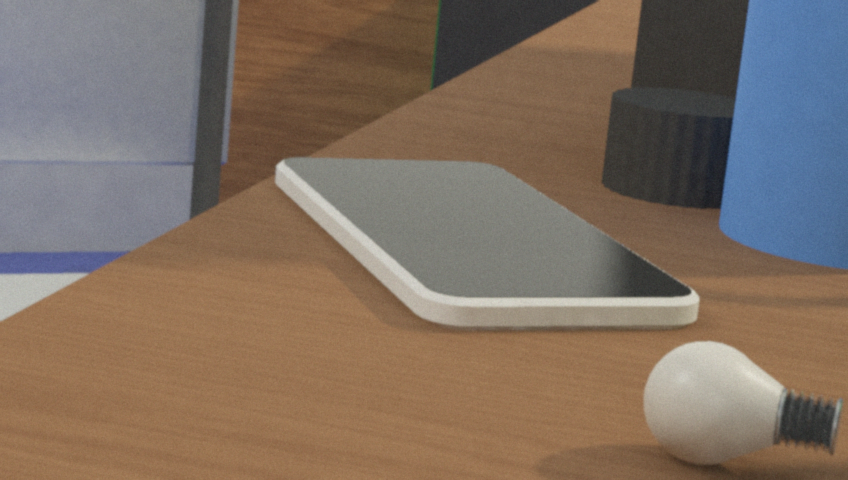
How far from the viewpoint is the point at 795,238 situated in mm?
574

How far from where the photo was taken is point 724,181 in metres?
0.63

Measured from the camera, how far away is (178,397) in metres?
0.41

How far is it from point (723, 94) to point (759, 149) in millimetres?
145

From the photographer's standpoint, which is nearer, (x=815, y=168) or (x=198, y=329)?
(x=198, y=329)

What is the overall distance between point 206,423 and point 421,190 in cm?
20.0

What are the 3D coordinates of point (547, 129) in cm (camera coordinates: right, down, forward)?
(4.7, -4.2, 74.2)

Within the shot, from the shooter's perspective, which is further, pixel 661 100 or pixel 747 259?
pixel 661 100

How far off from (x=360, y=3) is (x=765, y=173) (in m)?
2.48

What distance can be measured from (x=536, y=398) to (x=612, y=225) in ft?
0.58

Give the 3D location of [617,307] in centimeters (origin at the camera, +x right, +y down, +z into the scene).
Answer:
(4.8, 1.7, 48.2)

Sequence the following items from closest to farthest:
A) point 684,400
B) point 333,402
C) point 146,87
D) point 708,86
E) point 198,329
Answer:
1. point 684,400
2. point 333,402
3. point 198,329
4. point 708,86
5. point 146,87

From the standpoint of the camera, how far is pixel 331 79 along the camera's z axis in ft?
10.05

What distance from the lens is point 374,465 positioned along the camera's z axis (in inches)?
14.87

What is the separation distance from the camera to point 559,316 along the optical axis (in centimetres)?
47.8

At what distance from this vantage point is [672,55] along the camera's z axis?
74.4cm

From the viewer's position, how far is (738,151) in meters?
0.59
